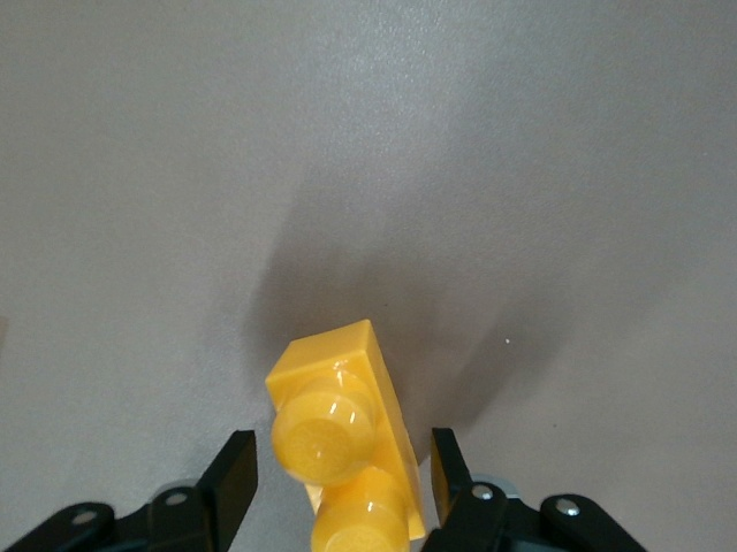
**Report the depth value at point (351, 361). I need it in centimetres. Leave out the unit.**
12.0

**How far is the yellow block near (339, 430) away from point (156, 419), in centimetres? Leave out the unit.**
9.7

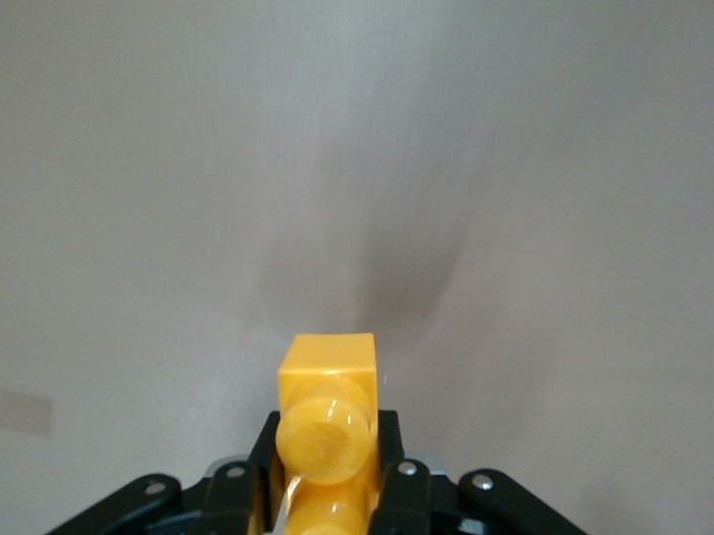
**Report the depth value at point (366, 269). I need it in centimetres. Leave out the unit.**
22.6

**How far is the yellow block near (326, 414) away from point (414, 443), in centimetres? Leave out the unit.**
15.0

